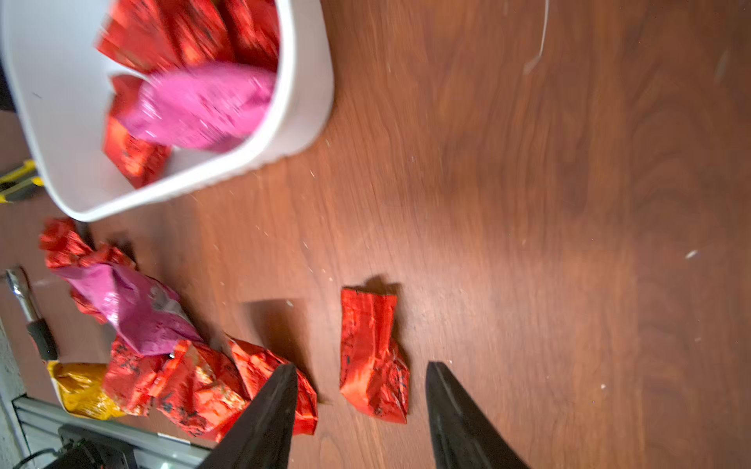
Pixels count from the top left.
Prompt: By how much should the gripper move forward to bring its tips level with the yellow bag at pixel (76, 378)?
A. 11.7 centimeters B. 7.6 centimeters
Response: A. 11.7 centimeters

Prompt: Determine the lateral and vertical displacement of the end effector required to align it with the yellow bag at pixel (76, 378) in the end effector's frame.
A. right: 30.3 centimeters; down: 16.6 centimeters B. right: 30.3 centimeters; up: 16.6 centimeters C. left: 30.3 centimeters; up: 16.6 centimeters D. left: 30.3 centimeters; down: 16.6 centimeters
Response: D. left: 30.3 centimeters; down: 16.6 centimeters

